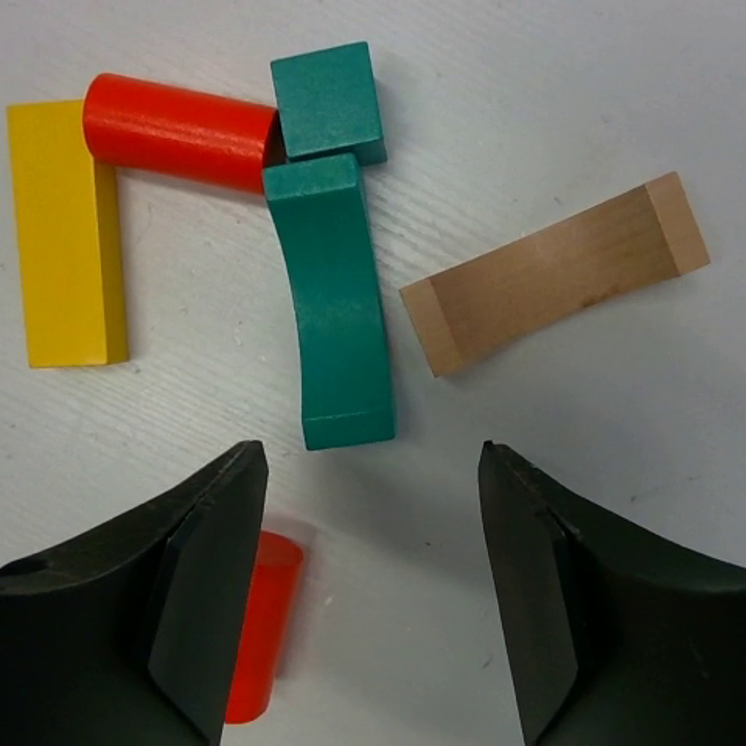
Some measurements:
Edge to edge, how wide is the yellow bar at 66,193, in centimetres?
Around 2.7 cm
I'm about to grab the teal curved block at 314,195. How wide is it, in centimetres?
Around 2.4 cm
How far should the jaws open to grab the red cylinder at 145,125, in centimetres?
Around 2.2 cm
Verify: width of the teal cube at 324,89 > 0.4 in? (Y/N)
Y
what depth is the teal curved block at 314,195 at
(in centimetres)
Around 15.5 cm
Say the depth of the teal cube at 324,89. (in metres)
Around 0.152 m
